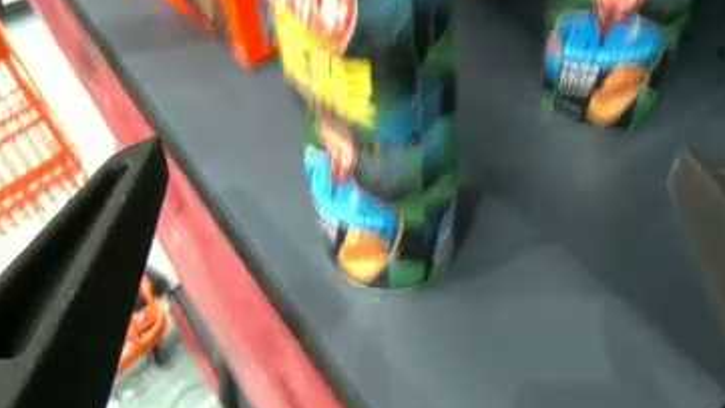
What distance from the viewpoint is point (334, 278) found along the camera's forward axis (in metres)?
0.334

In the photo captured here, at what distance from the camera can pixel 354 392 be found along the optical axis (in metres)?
0.294

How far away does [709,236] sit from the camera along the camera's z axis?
0.107 meters

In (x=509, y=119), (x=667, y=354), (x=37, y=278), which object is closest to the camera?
(x=37, y=278)

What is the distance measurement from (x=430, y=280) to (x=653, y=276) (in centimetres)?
10.9

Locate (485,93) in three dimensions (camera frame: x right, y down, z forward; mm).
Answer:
(76, -69, 410)

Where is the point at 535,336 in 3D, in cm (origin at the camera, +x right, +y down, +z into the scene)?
(8.0, 6.1, 30.5)

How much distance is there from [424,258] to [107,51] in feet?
1.060

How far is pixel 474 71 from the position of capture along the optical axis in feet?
1.392

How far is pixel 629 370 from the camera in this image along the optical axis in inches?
11.43

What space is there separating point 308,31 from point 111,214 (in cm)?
13.0

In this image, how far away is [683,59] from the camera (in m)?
0.423

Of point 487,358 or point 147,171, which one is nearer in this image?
point 147,171

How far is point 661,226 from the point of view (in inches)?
13.35

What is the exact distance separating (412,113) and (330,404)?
14.0 cm

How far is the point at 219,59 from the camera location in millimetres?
464

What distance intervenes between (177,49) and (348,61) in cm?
30.2

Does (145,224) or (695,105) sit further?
(695,105)

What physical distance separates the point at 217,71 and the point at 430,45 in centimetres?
27.0

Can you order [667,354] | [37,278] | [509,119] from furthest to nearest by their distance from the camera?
[509,119]
[667,354]
[37,278]

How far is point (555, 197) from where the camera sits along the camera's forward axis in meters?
0.356

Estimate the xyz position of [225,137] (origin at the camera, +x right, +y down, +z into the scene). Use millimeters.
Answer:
(-85, -41, 408)
